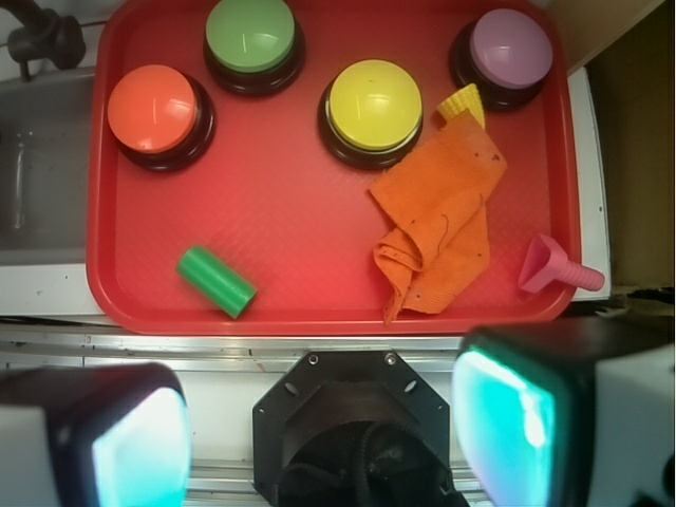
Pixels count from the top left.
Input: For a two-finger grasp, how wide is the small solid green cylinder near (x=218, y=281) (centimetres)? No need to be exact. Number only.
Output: 3
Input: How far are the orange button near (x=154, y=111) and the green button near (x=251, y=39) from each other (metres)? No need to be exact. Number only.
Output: 0.09
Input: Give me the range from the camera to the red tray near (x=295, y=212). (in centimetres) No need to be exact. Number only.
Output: 29
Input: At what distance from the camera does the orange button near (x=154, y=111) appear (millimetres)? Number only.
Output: 250
